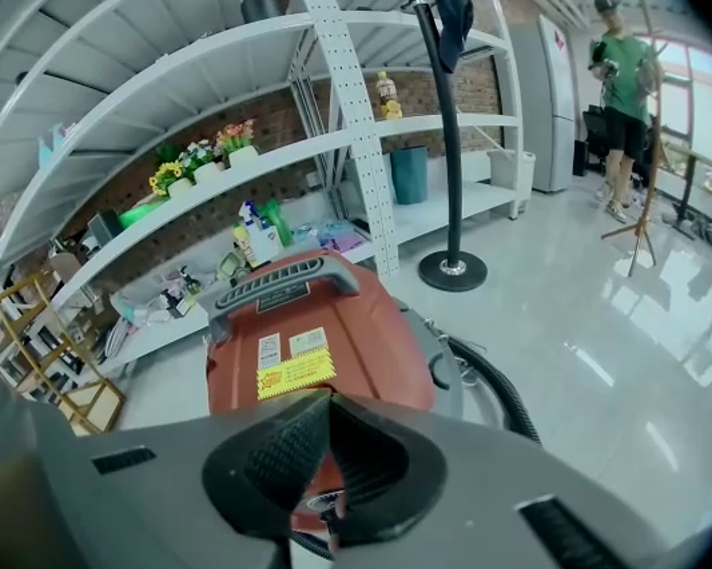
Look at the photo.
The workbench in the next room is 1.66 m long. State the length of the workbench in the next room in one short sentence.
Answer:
The workbench in the next room is 1.66 m long.
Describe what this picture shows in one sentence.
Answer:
A gripper is in front of a red machine with a grey handle, next to white shelves holding potted flowers and bottles, while a person in a green shirt stands on the shiny floor in the background.
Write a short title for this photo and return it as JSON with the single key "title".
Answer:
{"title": "Red Machine Beside White Storage Shelves"}
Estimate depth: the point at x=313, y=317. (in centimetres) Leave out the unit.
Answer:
17.4
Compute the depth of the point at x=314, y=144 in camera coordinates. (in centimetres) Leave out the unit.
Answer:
55.3
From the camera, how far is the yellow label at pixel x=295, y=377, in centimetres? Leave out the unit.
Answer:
13.0
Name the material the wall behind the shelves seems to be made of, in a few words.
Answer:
Brown brick
